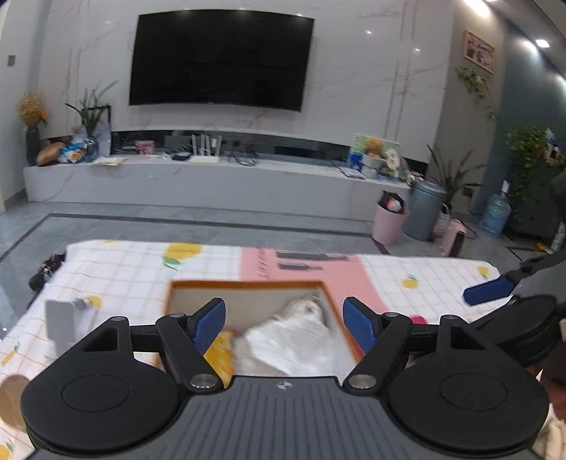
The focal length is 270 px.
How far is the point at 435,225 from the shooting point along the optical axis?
5.865ft

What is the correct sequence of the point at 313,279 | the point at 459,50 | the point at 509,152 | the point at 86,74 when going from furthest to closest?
1. the point at 509,152
2. the point at 459,50
3. the point at 86,74
4. the point at 313,279

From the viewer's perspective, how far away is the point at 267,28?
137.3 cm

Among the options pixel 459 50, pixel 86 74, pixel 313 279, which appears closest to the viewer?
pixel 313 279

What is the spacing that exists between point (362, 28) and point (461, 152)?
1378mm

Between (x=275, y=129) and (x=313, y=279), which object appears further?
(x=275, y=129)

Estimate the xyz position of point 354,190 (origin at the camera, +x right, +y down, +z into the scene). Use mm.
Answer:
(487, -270, 1786)

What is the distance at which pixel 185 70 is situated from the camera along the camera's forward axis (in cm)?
145.0

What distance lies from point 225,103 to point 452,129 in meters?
1.851

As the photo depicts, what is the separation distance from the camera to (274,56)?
1473 mm

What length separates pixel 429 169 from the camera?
2033mm

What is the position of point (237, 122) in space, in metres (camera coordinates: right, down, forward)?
(-0.317, -0.744, 1.752)

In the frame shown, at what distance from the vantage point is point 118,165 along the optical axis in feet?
5.029

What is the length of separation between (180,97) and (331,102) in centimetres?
102.9

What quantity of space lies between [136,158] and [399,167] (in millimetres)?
1928

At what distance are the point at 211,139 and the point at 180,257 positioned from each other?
1387 mm

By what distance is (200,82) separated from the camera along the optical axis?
1.505 meters

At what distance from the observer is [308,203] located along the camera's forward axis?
5.903 feet

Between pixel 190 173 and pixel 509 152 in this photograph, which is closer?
pixel 190 173

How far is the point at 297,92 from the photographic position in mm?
1605

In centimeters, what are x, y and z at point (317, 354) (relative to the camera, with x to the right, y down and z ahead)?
(4.5, 16.2, 32.4)

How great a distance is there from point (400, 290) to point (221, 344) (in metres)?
0.411

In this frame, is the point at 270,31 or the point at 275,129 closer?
the point at 270,31
